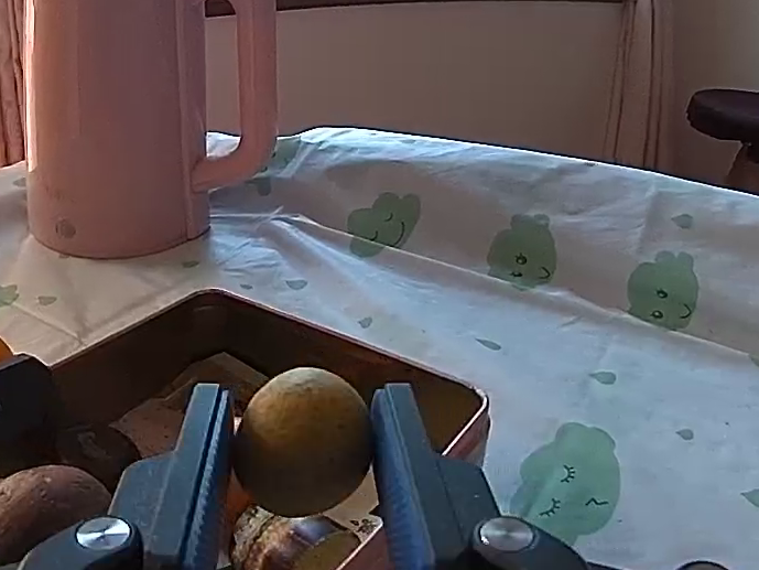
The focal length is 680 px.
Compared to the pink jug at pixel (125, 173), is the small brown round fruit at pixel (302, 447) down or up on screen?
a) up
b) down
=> b) down
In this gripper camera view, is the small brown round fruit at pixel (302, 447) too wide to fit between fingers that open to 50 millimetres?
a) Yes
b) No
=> b) No
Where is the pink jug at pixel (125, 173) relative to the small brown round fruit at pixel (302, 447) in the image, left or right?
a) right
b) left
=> b) left
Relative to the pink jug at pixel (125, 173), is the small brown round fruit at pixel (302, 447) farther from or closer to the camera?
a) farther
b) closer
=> b) closer
